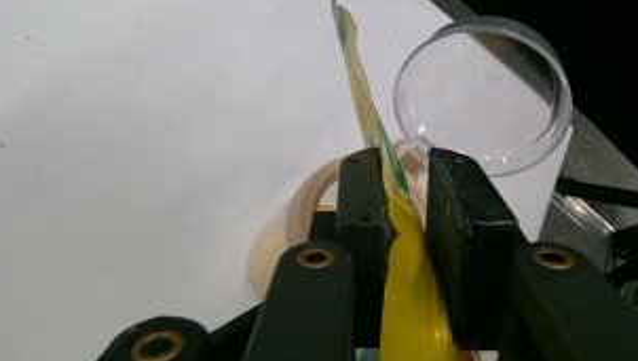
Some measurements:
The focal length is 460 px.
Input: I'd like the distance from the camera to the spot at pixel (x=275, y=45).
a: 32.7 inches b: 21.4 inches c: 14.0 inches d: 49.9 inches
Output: c: 14.0 inches
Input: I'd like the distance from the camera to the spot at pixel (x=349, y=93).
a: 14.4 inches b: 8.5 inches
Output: a: 14.4 inches
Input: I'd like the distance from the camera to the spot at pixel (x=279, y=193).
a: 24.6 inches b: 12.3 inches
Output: b: 12.3 inches
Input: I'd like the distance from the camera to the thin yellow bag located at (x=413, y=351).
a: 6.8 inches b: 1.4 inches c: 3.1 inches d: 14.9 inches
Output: c: 3.1 inches
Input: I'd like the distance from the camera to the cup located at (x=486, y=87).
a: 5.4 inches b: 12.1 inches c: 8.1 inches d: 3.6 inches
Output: c: 8.1 inches
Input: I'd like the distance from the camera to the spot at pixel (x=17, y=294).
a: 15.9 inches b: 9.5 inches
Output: b: 9.5 inches
